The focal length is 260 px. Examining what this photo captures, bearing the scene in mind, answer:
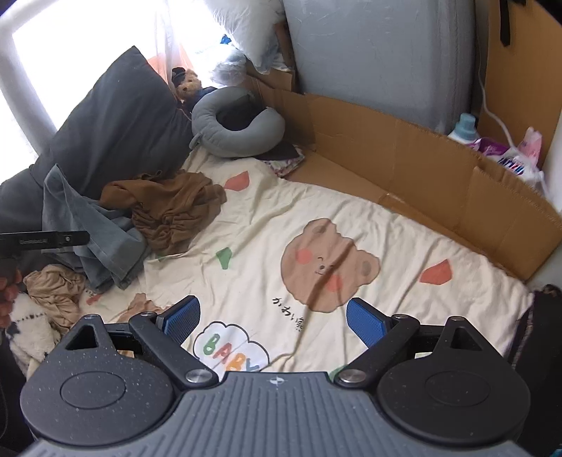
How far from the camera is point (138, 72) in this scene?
1.973ft

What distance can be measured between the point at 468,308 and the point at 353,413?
1.721 feet

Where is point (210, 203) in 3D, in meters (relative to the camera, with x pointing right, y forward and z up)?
(-0.183, 0.691, 0.096)

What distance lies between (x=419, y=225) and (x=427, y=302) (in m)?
0.201

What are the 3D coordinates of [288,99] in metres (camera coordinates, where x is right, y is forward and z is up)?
(0.035, 0.731, 0.432)

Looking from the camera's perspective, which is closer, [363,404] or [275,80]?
[363,404]

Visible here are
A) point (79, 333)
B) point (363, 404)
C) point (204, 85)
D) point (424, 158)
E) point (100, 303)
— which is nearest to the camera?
point (363, 404)

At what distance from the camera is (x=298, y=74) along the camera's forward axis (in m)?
0.678

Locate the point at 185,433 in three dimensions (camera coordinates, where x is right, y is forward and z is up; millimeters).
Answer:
(-18, 37, -37)

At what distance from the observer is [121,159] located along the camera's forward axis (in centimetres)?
66.6

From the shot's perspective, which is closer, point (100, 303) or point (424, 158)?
point (424, 158)

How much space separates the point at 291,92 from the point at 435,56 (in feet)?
1.458

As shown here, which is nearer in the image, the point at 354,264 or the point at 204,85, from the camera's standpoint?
the point at 354,264

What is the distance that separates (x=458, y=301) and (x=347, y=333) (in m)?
0.239

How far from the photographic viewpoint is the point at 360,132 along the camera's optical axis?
24.41 inches

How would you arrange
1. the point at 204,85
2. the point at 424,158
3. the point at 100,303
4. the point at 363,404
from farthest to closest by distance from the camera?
the point at 204,85 > the point at 100,303 > the point at 424,158 > the point at 363,404

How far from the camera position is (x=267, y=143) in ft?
2.447

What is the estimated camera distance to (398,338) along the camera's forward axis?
2.92 inches

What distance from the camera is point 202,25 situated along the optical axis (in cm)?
63.3

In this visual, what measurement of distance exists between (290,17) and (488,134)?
647 mm

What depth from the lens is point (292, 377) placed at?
0.057m

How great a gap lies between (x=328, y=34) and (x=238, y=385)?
713 millimetres

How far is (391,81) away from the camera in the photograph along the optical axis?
0.481 meters
